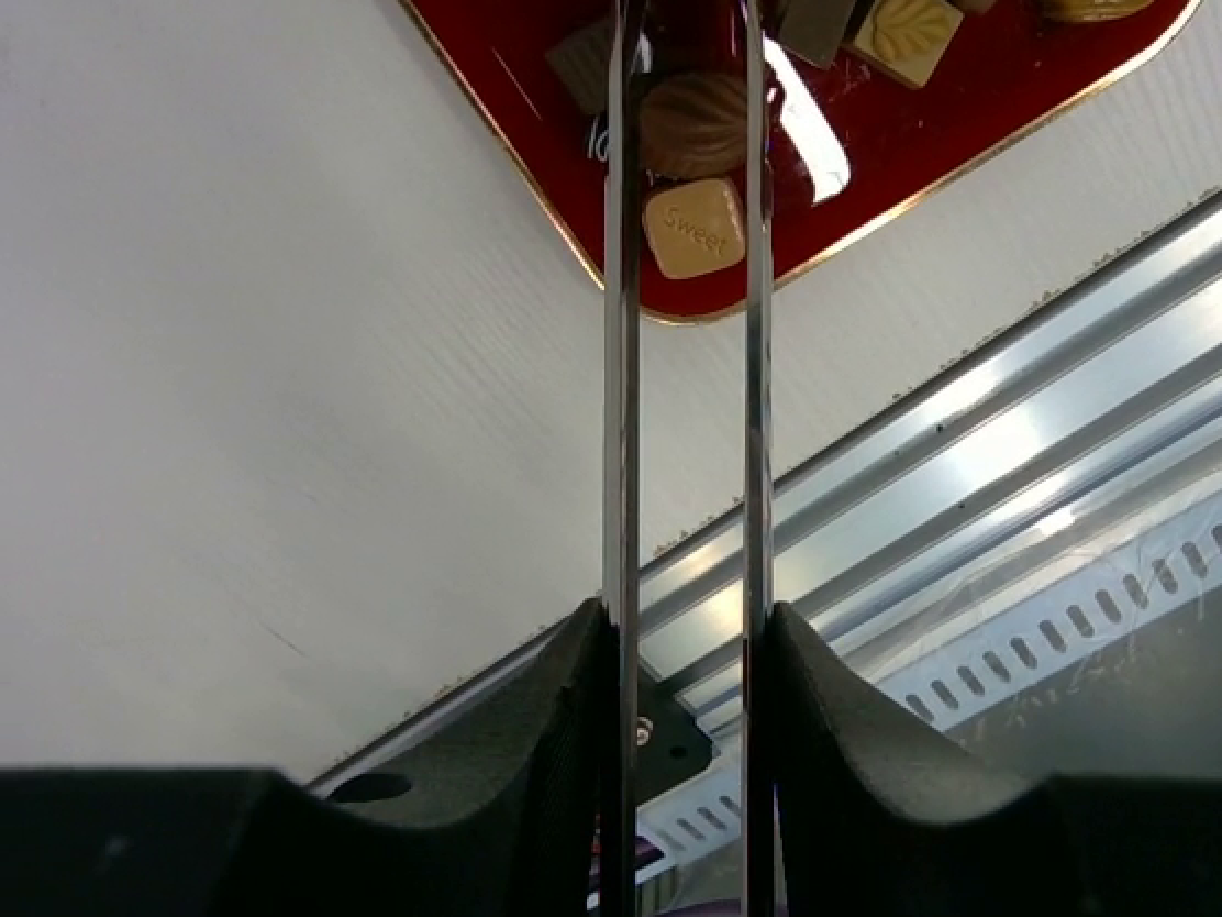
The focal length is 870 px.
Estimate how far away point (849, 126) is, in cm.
22.1
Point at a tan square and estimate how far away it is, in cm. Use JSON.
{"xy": [693, 227], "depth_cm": 22.6}
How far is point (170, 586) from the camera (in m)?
0.30
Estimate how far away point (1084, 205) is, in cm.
23.8
